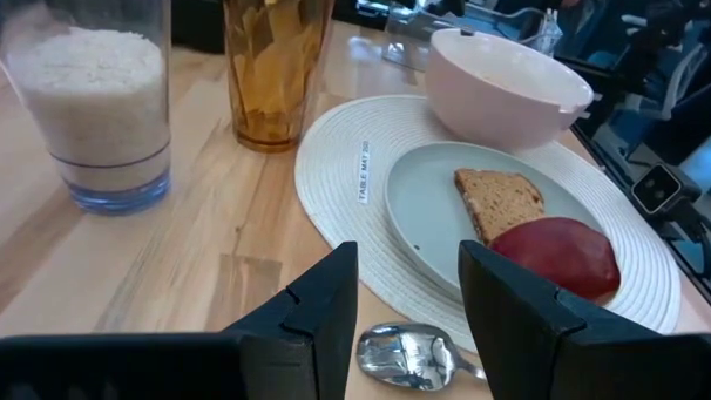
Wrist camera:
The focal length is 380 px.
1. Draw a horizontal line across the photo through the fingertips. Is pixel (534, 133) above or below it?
above
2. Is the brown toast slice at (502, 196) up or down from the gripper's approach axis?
down
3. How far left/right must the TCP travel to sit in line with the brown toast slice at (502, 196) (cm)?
10.6 cm right
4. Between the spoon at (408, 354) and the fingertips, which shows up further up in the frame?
the fingertips
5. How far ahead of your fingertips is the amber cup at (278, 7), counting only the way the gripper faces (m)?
0.189 m
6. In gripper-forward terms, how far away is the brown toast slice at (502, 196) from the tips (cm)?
22.7 cm
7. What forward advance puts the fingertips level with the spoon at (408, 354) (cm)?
8.1 cm
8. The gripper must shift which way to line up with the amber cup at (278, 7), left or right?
left
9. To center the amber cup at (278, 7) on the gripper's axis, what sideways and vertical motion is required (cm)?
7.7 cm left, 8.6 cm up
